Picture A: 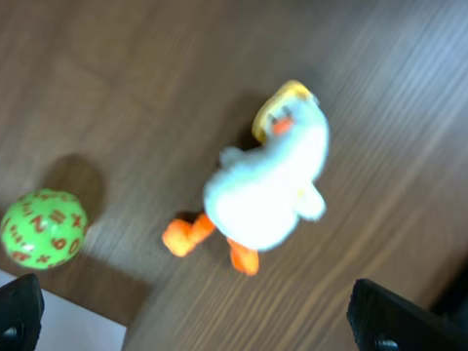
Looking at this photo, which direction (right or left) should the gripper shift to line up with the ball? Left
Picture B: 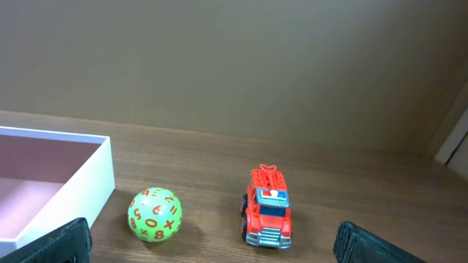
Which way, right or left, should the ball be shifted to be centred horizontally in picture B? Right
